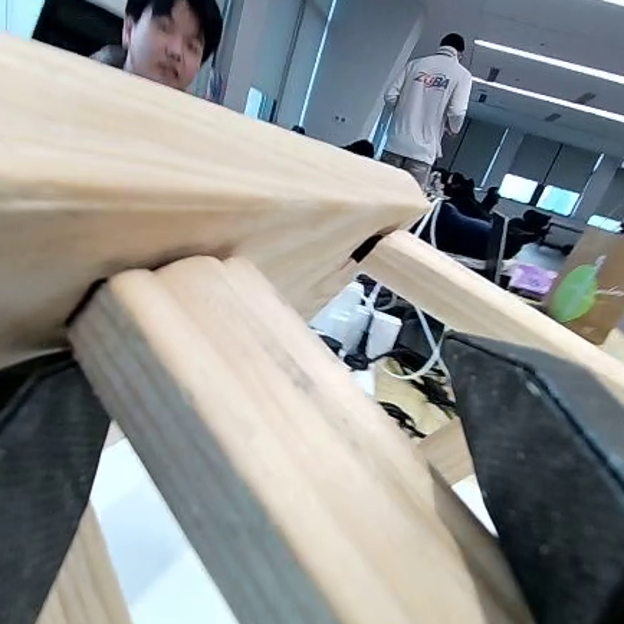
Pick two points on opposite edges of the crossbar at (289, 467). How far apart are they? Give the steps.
Real size ≈ 3.7 cm
Endpoints: (186, 531), (380, 411)
Size in pixels = √((380 − 186)² + (531 − 411)²) = 228 px
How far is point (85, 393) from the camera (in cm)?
7.8
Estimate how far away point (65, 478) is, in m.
0.07
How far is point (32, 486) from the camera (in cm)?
6.5
